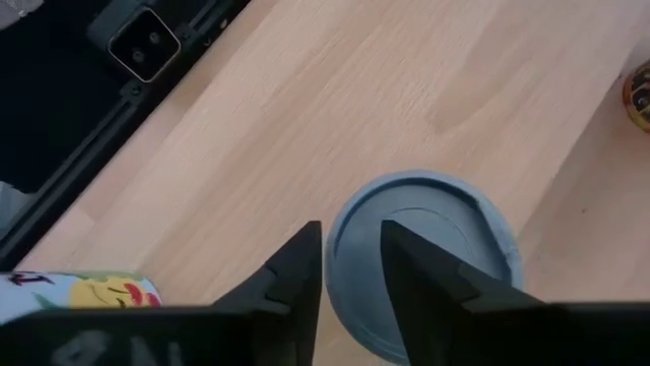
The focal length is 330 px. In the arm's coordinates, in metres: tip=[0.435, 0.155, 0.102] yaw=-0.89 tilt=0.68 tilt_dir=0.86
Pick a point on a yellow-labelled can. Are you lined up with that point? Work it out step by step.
Yellow-labelled can: at (70, 290)
Going straight down, the gripper lands at: (357, 242)
Error right in the picture ≈ -0.118 m
Error up in the picture ≈ -0.017 m
Picture right, in the arm's axes = (cos(yaw), sin(yaw)) = (cos(-0.89), sin(-0.89)) = (0.629, -0.777)
Picture up, in the arm's axes = (-sin(yaw), cos(yaw)) = (0.777, 0.629)
Move = error right × picture right + error up × picture up = -0.118 × (0.629, -0.777) + (-0.017) × (0.777, 0.629) = (-0.087, 0.081) m
Goal = tip + move = (0.435, 0.155) + (-0.087, 0.081) = (0.348, 0.236) m
Distance to move = √((-0.087)² + 0.081²) = 0.119 m
Lined up (within 0.02 m)? 0.119 ≥ 0.02, so no
